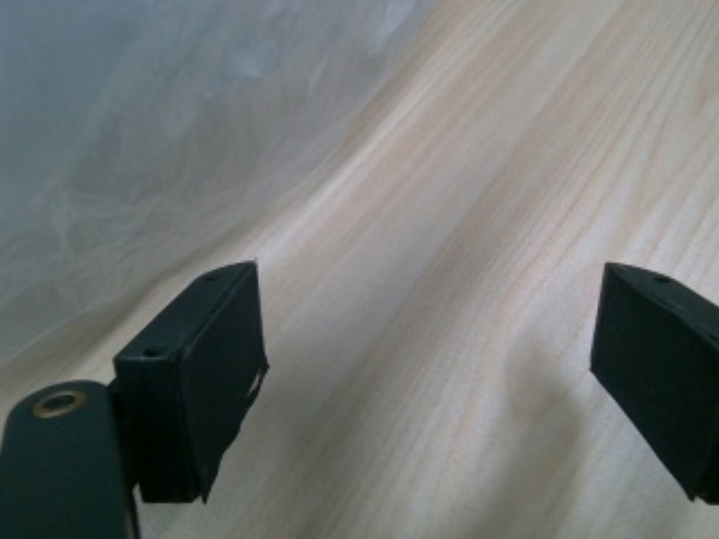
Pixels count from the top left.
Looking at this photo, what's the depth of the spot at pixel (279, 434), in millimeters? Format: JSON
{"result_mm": 108}

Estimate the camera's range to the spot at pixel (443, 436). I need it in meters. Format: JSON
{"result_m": 0.107}

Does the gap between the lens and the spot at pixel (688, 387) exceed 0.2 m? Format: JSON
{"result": false}

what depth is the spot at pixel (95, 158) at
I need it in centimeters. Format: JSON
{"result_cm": 7.2}

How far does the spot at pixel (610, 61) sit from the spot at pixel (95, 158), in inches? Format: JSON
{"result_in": 6.1}

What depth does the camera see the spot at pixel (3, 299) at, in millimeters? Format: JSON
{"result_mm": 81}

